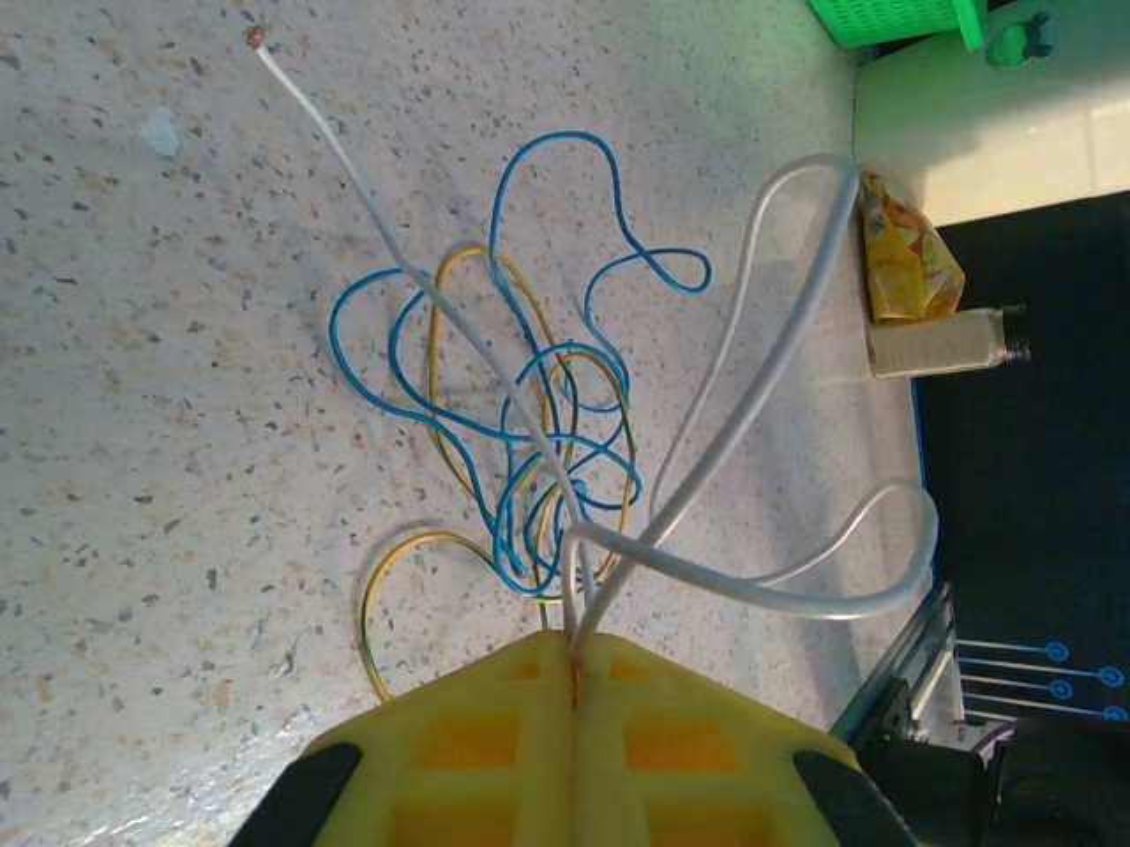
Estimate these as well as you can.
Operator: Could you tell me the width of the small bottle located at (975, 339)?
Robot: 4.0 cm.
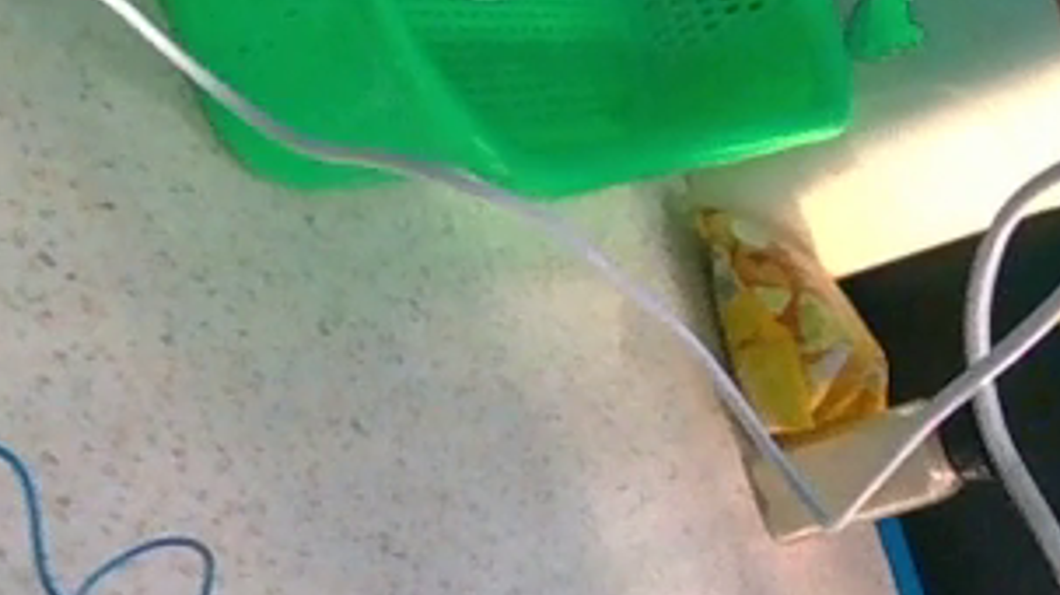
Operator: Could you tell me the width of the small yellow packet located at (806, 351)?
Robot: 6.3 cm.
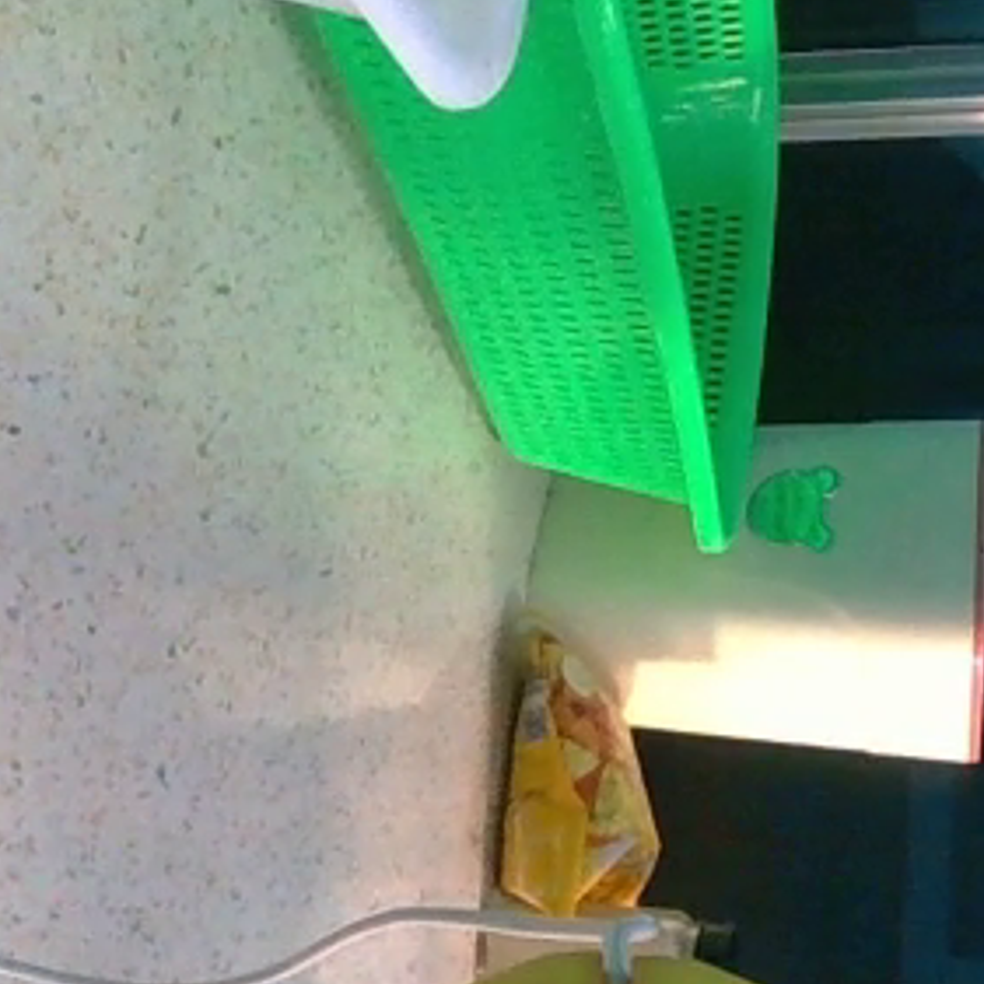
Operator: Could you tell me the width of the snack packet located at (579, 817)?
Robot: 5.5 cm.
